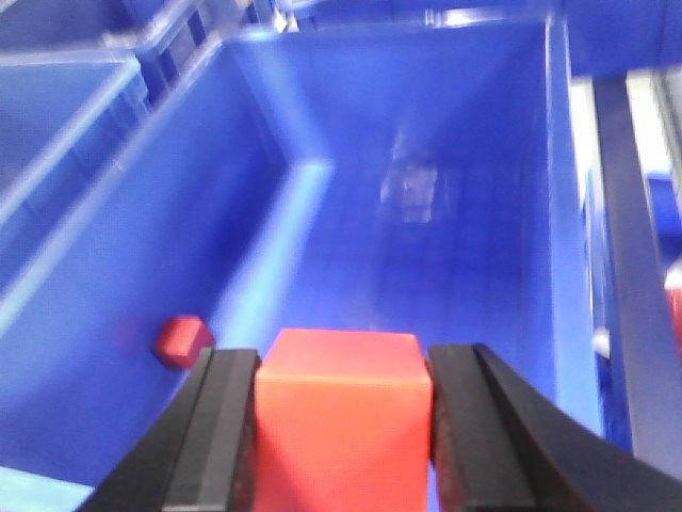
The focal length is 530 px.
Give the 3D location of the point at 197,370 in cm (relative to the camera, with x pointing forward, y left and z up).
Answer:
(10.4, 2.8, -2.6)

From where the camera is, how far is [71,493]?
0.24 m

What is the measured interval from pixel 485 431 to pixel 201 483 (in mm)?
44

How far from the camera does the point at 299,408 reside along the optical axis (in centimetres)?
9.9

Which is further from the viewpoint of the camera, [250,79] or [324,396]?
[250,79]

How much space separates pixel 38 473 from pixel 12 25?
0.69 meters

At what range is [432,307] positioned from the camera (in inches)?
18.93

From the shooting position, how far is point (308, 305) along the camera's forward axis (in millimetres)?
503

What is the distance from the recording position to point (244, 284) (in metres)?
0.53

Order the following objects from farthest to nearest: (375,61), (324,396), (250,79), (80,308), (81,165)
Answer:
(250,79) → (375,61) → (81,165) → (80,308) → (324,396)

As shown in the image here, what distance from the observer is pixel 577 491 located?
0.203 ft

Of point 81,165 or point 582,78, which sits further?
point 582,78

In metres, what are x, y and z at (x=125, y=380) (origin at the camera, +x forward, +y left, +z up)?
(0.430, 0.175, -0.115)

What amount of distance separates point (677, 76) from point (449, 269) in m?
0.38

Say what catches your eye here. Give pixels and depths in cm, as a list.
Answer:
- blue bin [448, 267]: 51.0 cm

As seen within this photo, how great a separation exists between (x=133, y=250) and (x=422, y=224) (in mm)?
282

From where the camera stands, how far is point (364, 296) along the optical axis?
50.2 centimetres

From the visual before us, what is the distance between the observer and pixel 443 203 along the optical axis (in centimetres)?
56.6
